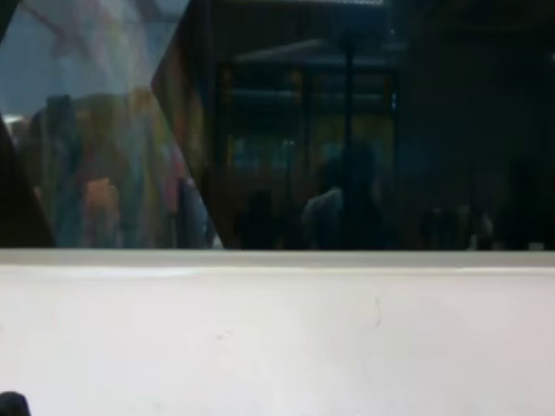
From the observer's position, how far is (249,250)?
73.9 cm

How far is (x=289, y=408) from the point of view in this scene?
699 millimetres

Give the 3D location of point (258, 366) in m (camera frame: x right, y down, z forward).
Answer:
(-0.023, 0.196, 0.699)

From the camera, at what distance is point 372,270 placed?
2.326 feet

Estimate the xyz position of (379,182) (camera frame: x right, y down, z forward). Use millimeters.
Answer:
(134, -33, 743)

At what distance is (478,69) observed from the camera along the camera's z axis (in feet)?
2.45

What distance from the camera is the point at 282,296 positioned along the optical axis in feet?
2.30

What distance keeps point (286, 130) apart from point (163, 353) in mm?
320

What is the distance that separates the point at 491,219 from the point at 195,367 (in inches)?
16.92

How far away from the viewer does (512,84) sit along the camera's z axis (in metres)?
0.75

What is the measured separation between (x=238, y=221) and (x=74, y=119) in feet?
0.80

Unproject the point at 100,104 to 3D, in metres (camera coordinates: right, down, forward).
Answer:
(-0.223, -0.132, 0.736)

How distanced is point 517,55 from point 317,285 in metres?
0.41

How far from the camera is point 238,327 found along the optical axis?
699 millimetres

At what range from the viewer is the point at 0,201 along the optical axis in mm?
734

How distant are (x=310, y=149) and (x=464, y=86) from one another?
221 millimetres

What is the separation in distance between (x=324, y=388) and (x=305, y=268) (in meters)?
0.15

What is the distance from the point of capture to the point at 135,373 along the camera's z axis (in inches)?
27.37
